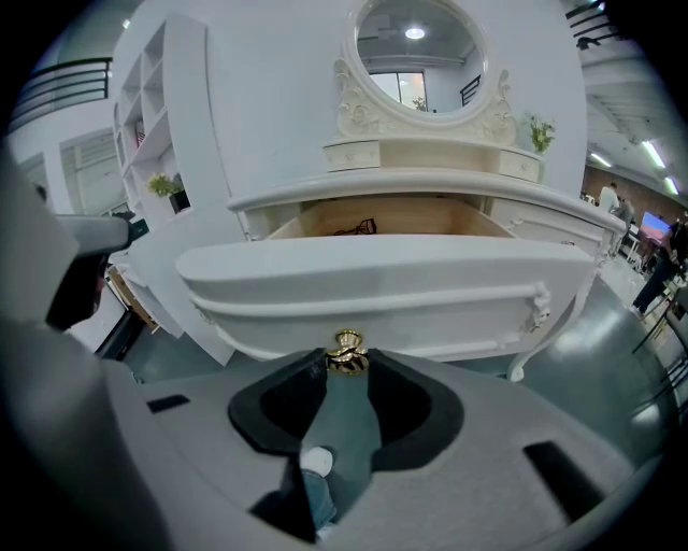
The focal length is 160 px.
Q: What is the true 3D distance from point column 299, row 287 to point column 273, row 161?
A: ~76.5 cm
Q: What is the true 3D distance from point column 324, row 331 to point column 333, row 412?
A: ~52.4 cm
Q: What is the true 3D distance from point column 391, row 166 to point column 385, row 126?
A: ~15.9 cm
